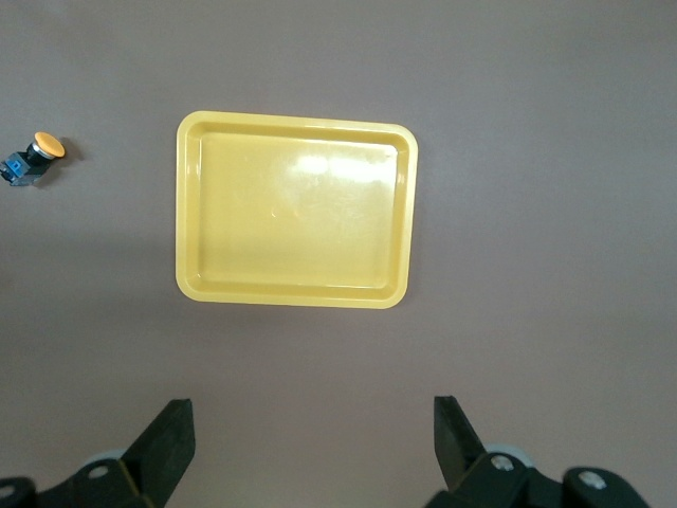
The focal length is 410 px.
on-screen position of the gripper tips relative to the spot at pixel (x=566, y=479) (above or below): above
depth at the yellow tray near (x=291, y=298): 23.4 inches
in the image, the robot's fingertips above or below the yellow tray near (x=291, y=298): below
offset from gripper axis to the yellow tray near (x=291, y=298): left: 2.2 inches, then down: 2.1 inches
